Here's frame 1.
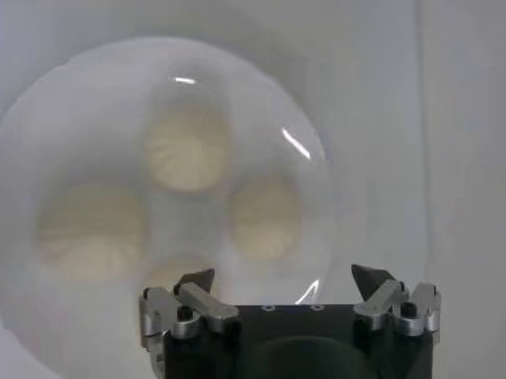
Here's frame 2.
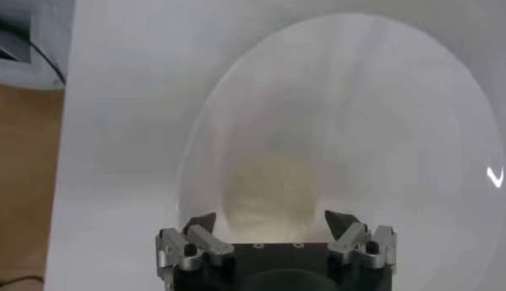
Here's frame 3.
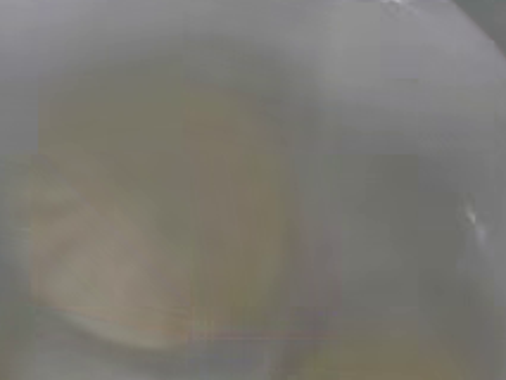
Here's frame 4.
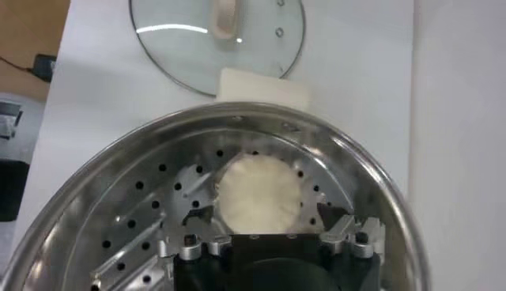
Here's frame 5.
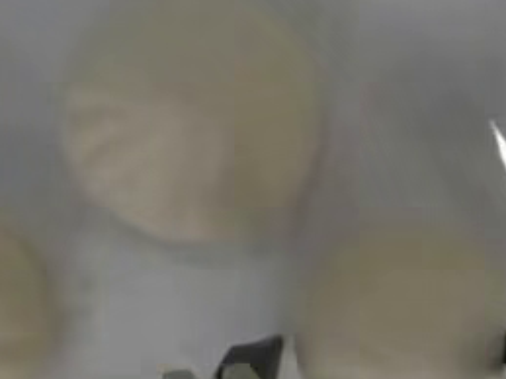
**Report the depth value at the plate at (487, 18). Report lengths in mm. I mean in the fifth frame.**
About 213 mm.

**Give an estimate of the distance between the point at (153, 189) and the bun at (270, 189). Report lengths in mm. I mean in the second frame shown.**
About 102 mm.

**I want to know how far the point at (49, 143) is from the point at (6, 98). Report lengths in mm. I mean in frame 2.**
About 183 mm.

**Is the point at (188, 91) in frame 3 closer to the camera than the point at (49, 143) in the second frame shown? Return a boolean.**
True

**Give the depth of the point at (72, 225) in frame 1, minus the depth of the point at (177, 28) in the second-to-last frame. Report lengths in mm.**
-122 mm.

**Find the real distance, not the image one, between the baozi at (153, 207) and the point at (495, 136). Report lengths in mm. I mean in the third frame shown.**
About 110 mm.

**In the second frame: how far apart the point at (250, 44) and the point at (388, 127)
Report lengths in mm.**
About 150 mm.

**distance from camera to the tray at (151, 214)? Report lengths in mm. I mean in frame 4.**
About 234 mm.

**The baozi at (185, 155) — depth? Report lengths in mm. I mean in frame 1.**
About 327 mm.

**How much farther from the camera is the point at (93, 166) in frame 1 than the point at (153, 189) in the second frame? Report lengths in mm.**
61 mm.

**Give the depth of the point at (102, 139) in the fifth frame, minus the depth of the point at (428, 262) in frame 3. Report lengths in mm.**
-35 mm.

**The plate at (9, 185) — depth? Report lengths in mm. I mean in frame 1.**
About 263 mm.

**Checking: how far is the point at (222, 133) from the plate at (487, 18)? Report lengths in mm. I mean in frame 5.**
About 99 mm.

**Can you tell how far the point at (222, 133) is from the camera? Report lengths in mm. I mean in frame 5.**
About 222 mm.

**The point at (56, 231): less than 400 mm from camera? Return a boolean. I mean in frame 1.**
True

